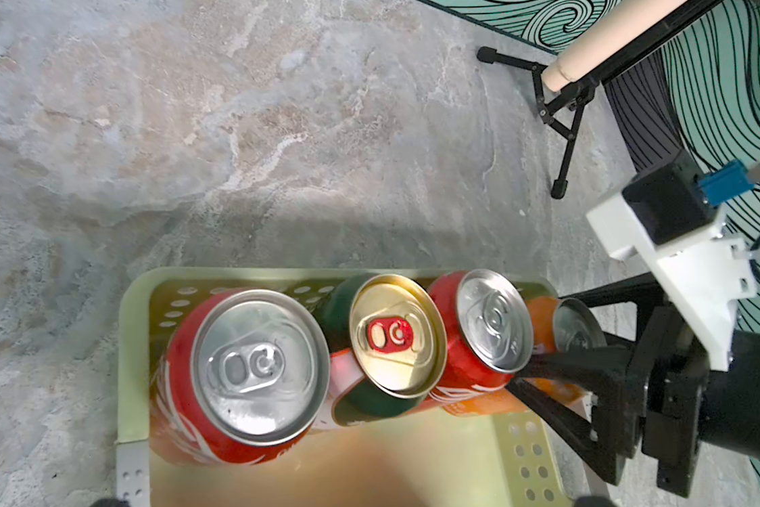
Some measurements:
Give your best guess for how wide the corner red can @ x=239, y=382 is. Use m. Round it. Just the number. 0.07
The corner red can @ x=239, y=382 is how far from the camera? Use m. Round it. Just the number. 0.16
